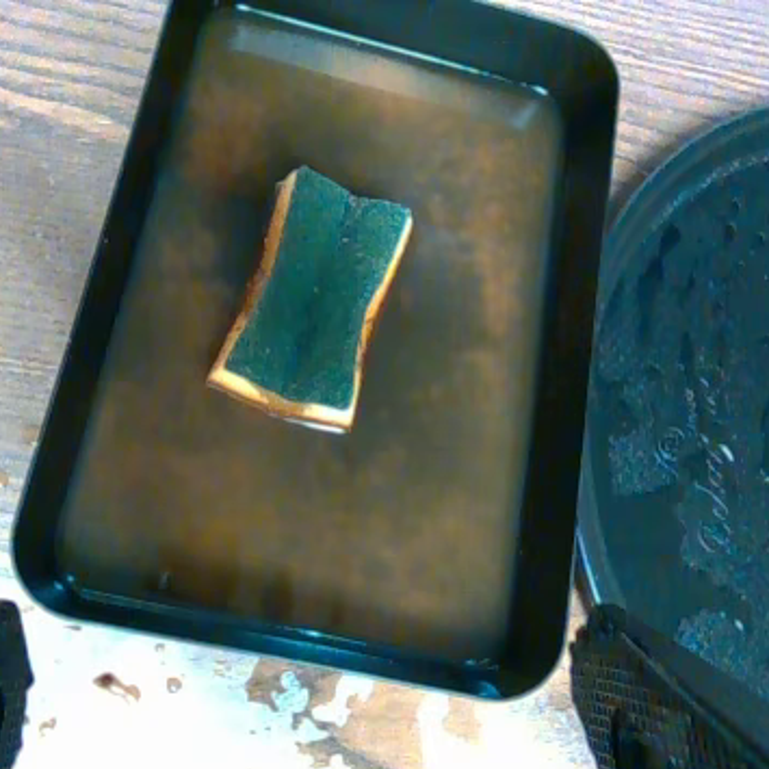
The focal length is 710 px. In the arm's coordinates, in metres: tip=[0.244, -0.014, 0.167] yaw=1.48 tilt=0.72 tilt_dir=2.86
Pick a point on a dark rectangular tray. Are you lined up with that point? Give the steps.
Dark rectangular tray: at (362, 551)
Where the gripper would land if lowered vertically: (225, 594)
Offset right in the image: about 0.053 m
Offset up in the image: about 0.017 m
Image right, in the arm's axes = (cos(yaw), sin(yaw)) = (cos(1.48), sin(1.48)) = (0.091, 0.996)
Image up, in the arm's axes = (-sin(yaw), cos(yaw)) = (-0.996, 0.091)
Move = offset right * image right + offset up * image up = 0.053 * (0.091, 0.996) + 0.017 * (-0.996, 0.091) = (-0.012, 0.054) m
Goal = tip + move = (0.244, -0.014) + (-0.012, 0.054) = (0.232, 0.040) m
Length of the move = sqrt((-0.012)^2 + 0.054^2) = 0.055 m
Lined up (within 0.02 m)? 0.055 >= 0.02, so no
